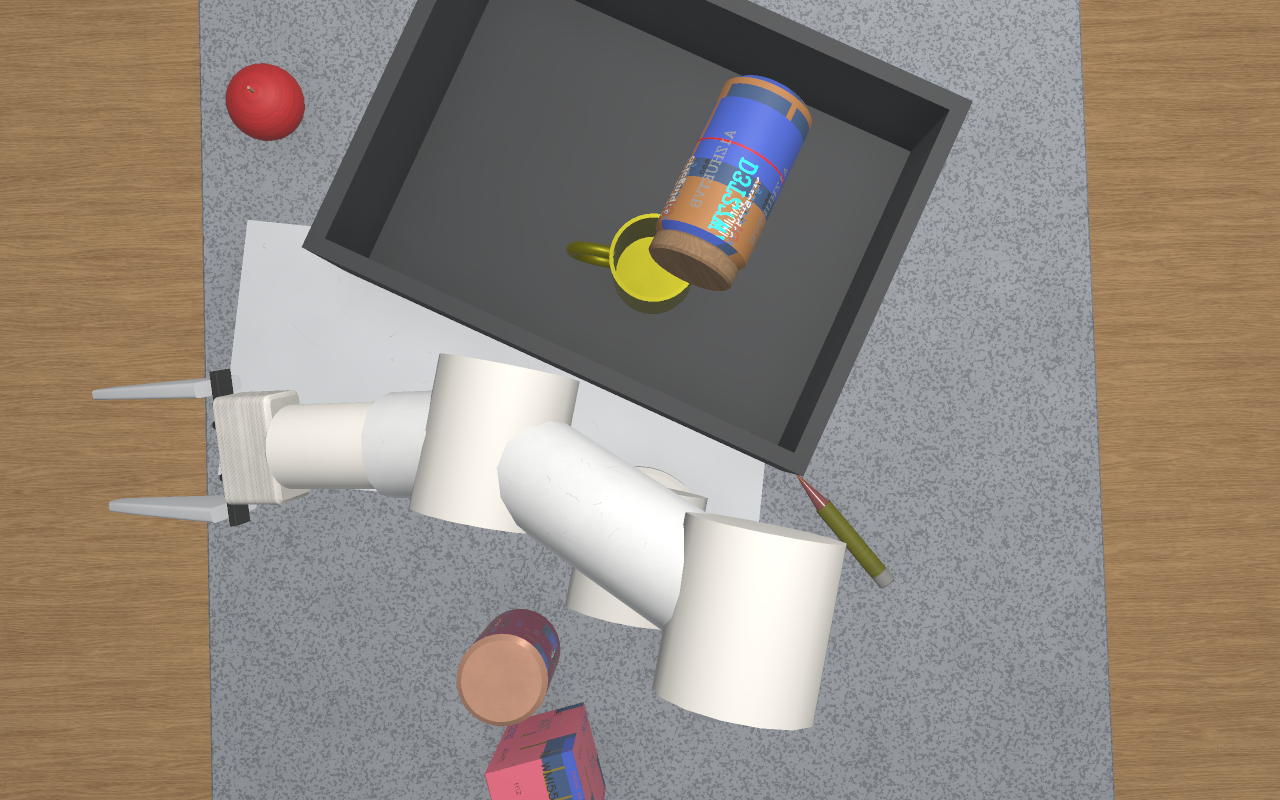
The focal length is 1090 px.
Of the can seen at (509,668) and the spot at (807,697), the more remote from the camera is the can seen at (509,668).
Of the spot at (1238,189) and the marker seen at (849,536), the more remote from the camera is the spot at (1238,189).
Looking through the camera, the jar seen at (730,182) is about 759 millimeters away.
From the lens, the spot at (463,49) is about 909 millimeters away.
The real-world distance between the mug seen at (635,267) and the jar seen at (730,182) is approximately 165 millimeters.
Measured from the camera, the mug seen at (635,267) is 905 millimeters away.
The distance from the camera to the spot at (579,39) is 915 millimeters.
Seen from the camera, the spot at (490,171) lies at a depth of 912 millimeters.
